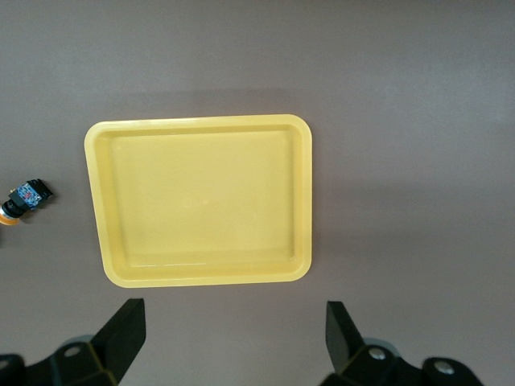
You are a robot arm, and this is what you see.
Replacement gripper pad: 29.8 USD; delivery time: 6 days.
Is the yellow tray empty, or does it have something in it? The yellow tray is empty.
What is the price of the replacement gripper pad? The replacement gripper pad costs 29.8 USD.
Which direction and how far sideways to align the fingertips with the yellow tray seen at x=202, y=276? Left: 8 centimeters
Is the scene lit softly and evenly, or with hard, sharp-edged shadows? The scene is lit softly and fairly evenly, with only faint shadows.
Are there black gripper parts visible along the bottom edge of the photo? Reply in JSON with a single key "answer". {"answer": "yes"}
